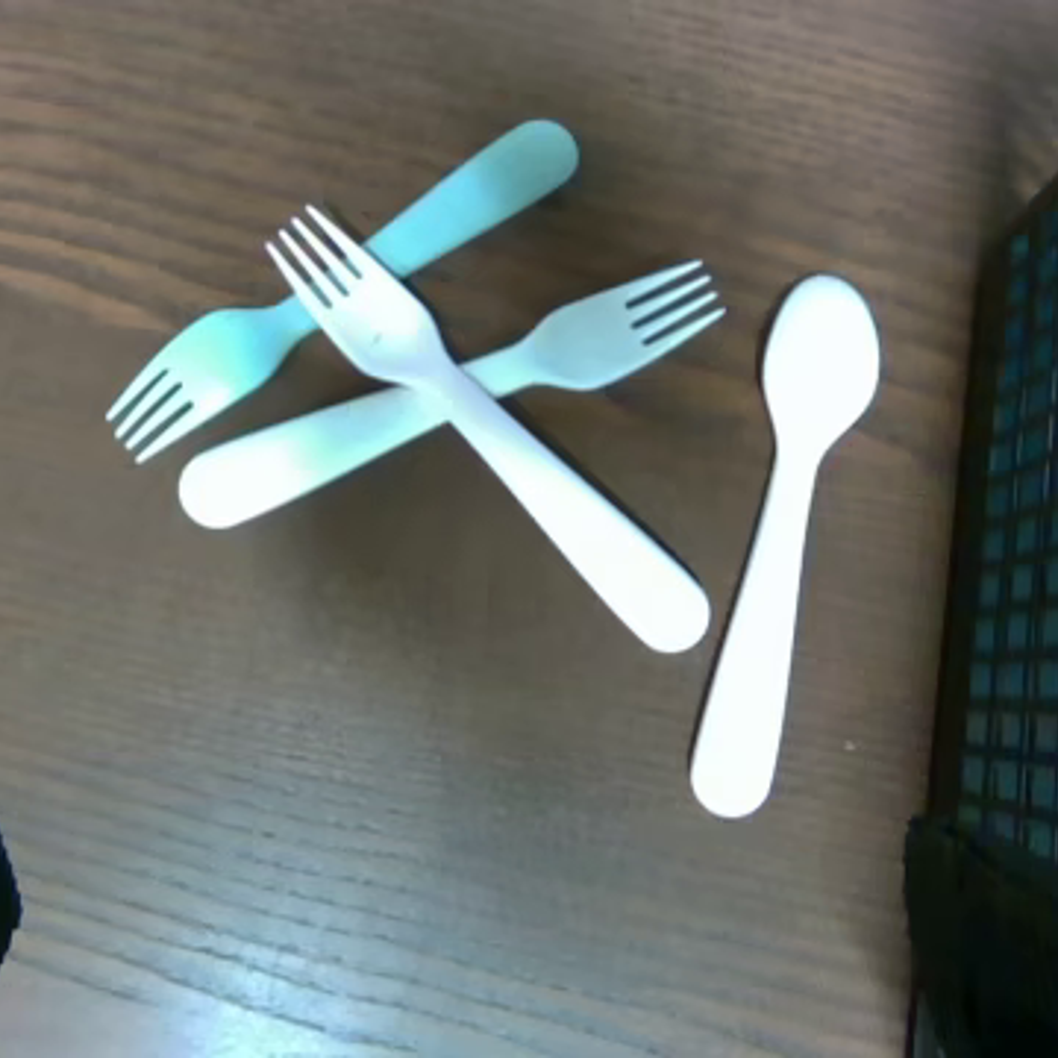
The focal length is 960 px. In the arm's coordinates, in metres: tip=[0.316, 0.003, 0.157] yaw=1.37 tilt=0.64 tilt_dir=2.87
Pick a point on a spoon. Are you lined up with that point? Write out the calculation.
Spoon: pixel (824, 342)
Going straight down, the gripper lands at: (409, 767)
Error right in the image ≈ 0.121 m
Error up in the image ≈ 0.123 m
Image right, in the arm's axes = (cos(yaw), sin(yaw)) = (cos(1.37), sin(1.37)) = (0.199, 0.980)
Image up, in the arm's axes = (-sin(yaw), cos(yaw)) = (-0.980, 0.199)
Move = error right · image right + error up · image up = 0.121 · (0.199, 0.980) + 0.123 · (-0.980, 0.199) = (-0.096, 0.143) m
Target = tip + move = (0.316, 0.003) + (-0.096, 0.143) = (0.220, 0.146) m
Distance to move = √((-0.096)² + 0.143²) = 0.172 m
Lined up (within 0.02 m)? 0.172 ≥ 0.02, so no
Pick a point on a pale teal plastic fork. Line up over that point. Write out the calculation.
Pale teal plastic fork: pixel (227, 351)
Going straight down, the gripper lands at: (409, 767)
Error right in the image ≈ -0.052 m
Error up in the image ≈ 0.114 m
Image right, in the arm's axes = (cos(yaw), sin(yaw)) = (cos(1.37), sin(1.37)) = (0.199, 0.980)
Image up, in the arm's axes = (-sin(yaw), cos(yaw)) = (-0.980, 0.199)
Move = error right · image right + error up · image up = -0.052 · (0.199, 0.980) + 0.114 · (-0.980, 0.199) = (-0.122, -0.028) m
Target = tip + move = (0.316, 0.003) + (-0.122, -0.028) = (0.194, -0.025) m
Distance to move = √((-0.122)² + (-0.028)²) = 0.125 m
Already lined up (within 0.02 m)? 0.125 ≥ 0.02, so no
